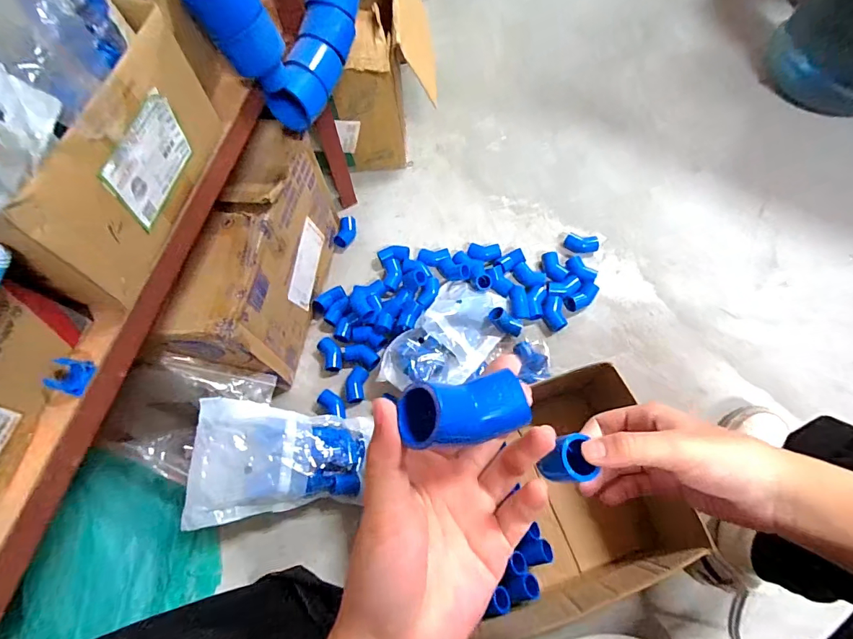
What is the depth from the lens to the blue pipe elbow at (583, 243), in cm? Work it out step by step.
Edges: (563, 242), (599, 246)
Physical span parallel to the image plane: about 6.2 cm
Span in the image = sqrt((599 - 563)^2 + (246 - 242)^2) = 36 px
Focal length: about 430 px
Distance from the camera = focal length * physical span / span in the image = 430 * 6.2 / 36 = 74.1 cm
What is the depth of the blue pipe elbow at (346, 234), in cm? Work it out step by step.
Edges: (351, 215), (340, 248)
Physical span parallel to the image plane: about 6.2 cm
Span in the image = sqrt((351 - 340)^2 + (248 - 215)^2) = 35 px
Distance from the camera = focal length * physical span / span in the image = 430 * 6.2 / 35 = 76.2 cm
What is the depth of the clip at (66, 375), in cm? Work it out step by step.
Edges: (53, 361), (95, 373)
Physical span parallel to the image plane: about 3.5 cm
Span in the image = sqrt((95 - 53)^2 + (373 - 361)^2) = 44 px
Distance from the camera = focal length * physical span / span in the image = 430 * 3.5 / 44 = 34.2 cm
